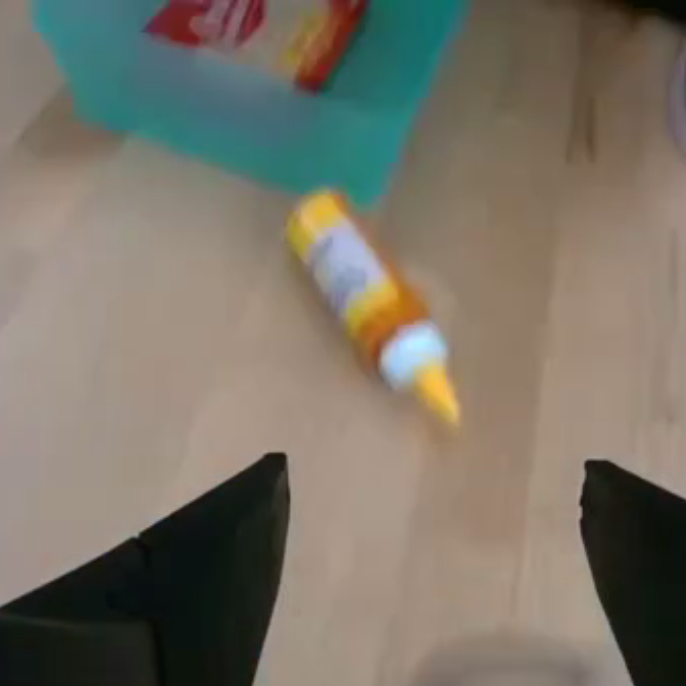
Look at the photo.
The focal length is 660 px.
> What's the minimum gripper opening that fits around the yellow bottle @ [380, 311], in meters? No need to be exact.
0.04 m.
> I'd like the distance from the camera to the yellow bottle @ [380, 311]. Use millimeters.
282 mm.
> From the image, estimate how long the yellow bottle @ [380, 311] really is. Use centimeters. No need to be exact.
12 cm.
